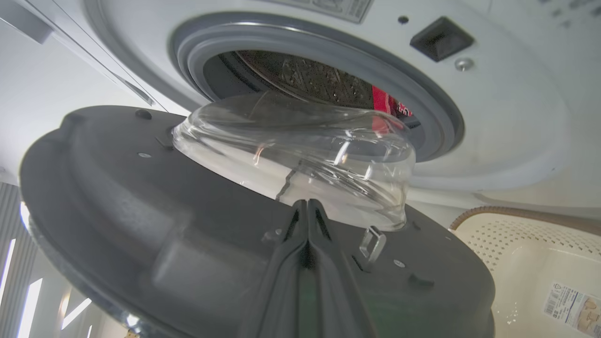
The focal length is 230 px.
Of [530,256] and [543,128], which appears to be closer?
[543,128]

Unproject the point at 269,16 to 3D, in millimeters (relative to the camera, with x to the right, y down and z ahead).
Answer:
(-18, -105, 139)

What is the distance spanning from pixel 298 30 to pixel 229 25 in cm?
5.3

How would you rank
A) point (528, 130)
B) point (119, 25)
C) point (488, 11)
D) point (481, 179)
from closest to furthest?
1. point (488, 11)
2. point (528, 130)
3. point (119, 25)
4. point (481, 179)

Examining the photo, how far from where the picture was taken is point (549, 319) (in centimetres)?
36.8

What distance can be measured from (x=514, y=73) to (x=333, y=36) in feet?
0.33

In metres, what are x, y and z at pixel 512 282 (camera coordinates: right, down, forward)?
(0.357, 0.160, 0.369)

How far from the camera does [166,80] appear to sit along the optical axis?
0.970ft

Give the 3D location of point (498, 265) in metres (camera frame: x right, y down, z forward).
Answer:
(0.330, 0.129, 0.368)

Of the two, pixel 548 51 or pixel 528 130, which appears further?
pixel 528 130

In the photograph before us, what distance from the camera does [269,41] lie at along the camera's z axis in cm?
15.7

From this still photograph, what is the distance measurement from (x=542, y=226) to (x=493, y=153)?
21.9 centimetres

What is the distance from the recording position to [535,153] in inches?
7.06

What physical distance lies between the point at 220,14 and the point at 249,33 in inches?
0.87

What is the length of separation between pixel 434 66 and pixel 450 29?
1.07 inches

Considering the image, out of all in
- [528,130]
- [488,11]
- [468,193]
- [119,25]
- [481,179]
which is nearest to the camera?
[488,11]

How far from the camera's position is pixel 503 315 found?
0.37 metres

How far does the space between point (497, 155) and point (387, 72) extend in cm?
14.7

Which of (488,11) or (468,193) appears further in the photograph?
(468,193)

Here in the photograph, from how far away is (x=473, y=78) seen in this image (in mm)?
130

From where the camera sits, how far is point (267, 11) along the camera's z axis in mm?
136

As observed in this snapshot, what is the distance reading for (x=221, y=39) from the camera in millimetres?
172

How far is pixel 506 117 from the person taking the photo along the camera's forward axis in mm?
152
